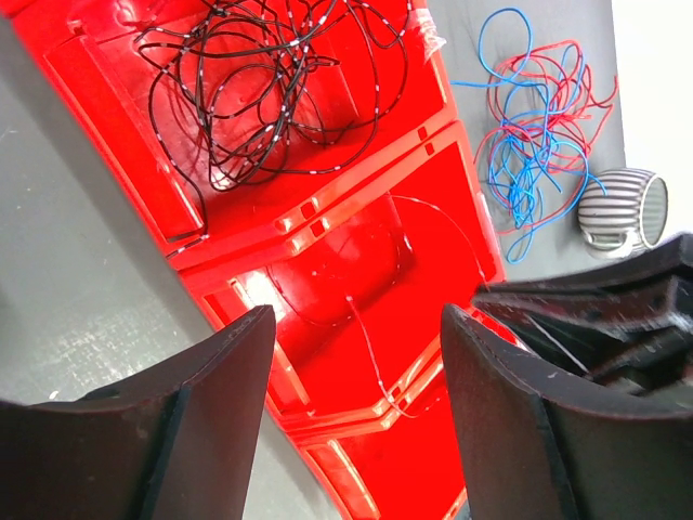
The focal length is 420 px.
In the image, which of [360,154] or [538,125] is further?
[538,125]

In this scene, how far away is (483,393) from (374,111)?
0.753ft

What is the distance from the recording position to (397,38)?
0.23m

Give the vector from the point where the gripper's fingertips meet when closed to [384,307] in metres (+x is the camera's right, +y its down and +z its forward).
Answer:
(0.024, 0.016, 0.170)

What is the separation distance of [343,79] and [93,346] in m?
0.23

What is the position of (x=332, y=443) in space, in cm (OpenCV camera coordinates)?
(-1.2, 11.3, 26.1)

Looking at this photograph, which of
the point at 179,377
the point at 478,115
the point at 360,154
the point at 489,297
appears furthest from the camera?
the point at 478,115

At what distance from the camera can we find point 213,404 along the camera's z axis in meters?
0.09

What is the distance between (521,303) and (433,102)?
0.13m

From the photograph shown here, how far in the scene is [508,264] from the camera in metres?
0.45

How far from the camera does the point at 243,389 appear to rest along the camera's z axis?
11.0 centimetres

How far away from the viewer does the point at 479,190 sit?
0.28 metres

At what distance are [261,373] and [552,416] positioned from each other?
9.0cm

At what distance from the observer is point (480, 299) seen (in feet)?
0.89

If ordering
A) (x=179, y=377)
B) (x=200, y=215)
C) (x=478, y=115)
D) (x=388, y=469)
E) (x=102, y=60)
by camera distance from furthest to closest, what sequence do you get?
(x=478, y=115)
(x=388, y=469)
(x=200, y=215)
(x=102, y=60)
(x=179, y=377)

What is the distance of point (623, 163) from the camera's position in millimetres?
601

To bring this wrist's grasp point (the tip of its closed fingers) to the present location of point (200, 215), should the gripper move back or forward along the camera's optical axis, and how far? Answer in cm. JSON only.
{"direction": "forward", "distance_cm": 5.2}

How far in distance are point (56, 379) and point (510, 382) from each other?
0.731 feet

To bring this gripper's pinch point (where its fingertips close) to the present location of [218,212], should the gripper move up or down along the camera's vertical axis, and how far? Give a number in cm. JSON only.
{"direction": "up", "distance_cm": 4.6}

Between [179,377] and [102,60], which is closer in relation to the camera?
[179,377]

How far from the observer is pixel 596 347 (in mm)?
238

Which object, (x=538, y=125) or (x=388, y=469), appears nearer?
(x=388, y=469)

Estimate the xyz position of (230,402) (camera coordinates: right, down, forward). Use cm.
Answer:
(-2.9, 3.4, 10.0)

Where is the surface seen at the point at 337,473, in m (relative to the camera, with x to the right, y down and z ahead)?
(-0.010, 0.140, 0.276)

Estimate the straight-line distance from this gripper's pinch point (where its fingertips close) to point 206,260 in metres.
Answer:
0.09

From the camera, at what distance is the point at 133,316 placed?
229 millimetres

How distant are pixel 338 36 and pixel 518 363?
241 mm
